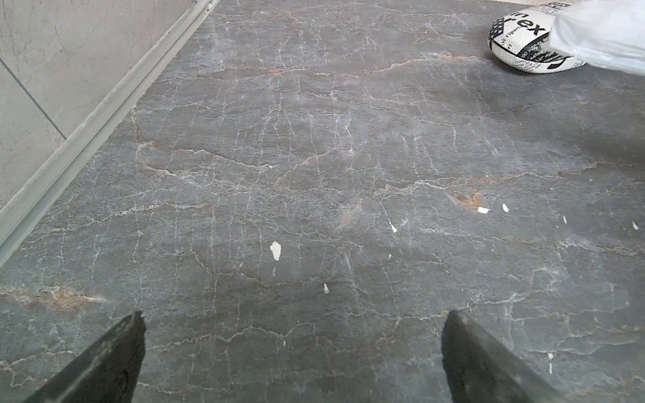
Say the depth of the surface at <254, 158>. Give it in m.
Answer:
0.208 m
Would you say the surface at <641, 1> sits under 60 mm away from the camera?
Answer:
No
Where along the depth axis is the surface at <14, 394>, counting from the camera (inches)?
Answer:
5.3 in
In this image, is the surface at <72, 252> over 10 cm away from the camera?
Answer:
Yes
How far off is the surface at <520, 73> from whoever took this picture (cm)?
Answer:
27.1 cm
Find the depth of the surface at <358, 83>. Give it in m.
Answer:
0.253 m
